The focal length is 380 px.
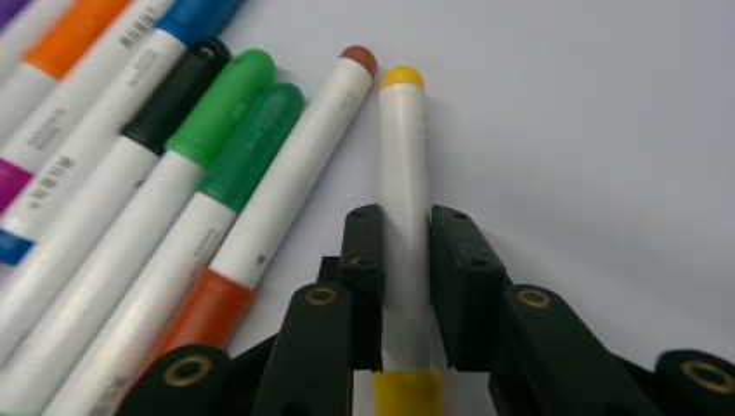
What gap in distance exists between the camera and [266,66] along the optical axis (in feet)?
0.431

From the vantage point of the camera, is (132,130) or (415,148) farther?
(132,130)

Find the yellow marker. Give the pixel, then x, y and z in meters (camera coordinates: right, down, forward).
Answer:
(404, 156), at (0.010, -0.013, 0.098)

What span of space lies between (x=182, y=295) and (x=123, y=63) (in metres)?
0.088

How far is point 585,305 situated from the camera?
115 mm

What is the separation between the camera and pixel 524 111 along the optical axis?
0.136m

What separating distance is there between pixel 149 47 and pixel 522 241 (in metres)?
0.144

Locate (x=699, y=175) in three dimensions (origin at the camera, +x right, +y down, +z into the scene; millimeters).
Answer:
(112, -11, 127)

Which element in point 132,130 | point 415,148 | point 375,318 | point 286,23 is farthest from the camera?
point 286,23

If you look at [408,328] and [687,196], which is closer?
[408,328]

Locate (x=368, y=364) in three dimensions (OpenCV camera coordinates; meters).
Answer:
(0.000, 0.031, 0.075)

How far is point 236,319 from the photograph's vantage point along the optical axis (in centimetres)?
10.7

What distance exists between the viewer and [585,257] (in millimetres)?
119

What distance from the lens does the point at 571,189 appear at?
0.126 meters

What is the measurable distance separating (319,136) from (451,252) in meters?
0.065

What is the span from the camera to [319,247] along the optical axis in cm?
12.3

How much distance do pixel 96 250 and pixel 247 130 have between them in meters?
0.057

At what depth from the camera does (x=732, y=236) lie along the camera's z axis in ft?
0.394
